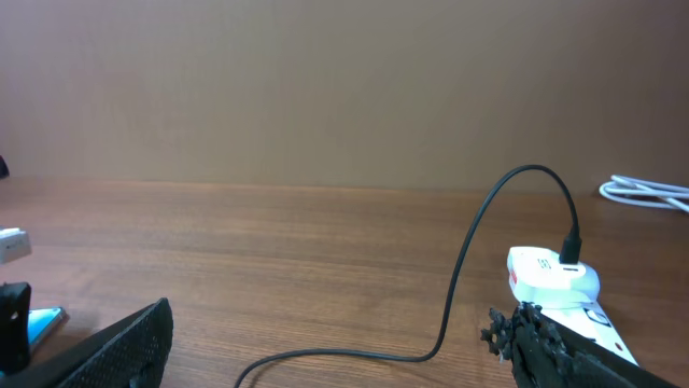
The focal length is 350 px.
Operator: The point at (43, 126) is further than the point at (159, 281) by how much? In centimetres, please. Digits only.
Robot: 29.3
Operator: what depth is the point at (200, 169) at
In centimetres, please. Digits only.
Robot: 67.9
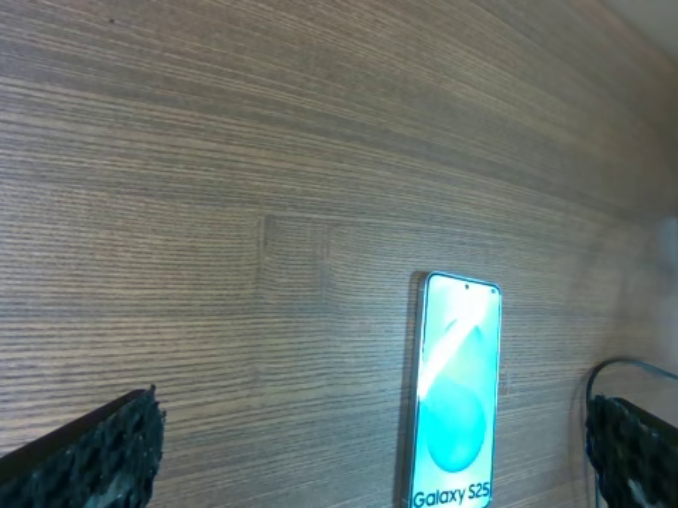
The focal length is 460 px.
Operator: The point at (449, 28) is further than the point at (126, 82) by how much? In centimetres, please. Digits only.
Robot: 11.5
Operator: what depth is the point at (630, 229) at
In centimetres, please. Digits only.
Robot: 44.1
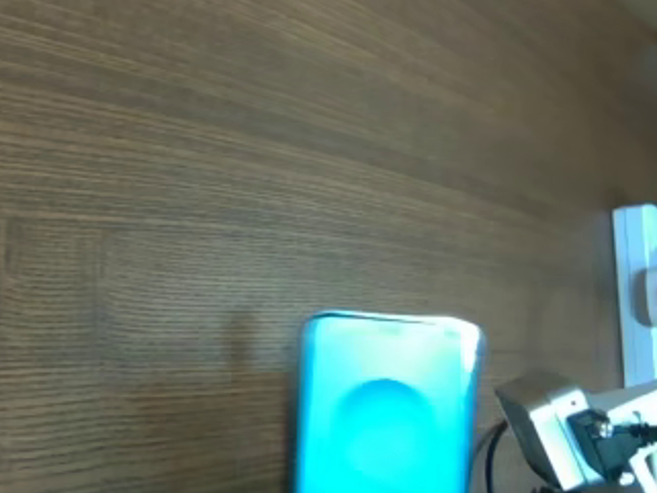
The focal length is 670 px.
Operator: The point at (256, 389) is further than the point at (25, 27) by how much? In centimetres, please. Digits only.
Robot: 5.6
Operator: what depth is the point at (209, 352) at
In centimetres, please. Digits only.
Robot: 26.7
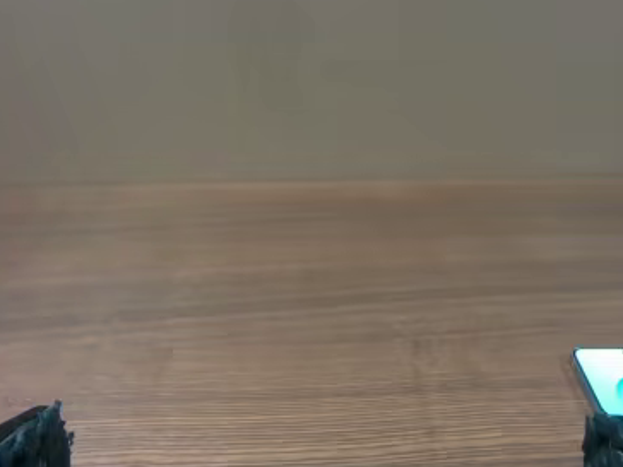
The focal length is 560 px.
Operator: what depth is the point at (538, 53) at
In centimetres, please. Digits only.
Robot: 56.7
